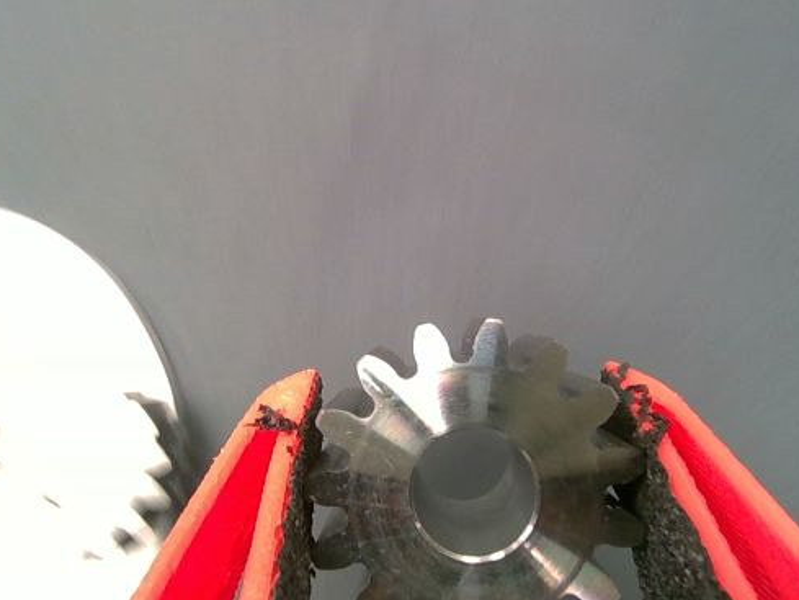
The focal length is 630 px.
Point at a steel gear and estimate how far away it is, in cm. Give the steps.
Position in the image: (471, 474)
Edge pixels: (311, 474), (641, 470)
Size in the image = √((641 − 311)² + (474 − 470)²) = 330 px
Real size ≈ 4.2 cm
Distance from the camera = focal length × real size / size in the image = 630 × 4.2 / 330 = 8.0 cm
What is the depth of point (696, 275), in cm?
19.5
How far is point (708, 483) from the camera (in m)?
0.071
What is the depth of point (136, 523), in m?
0.154
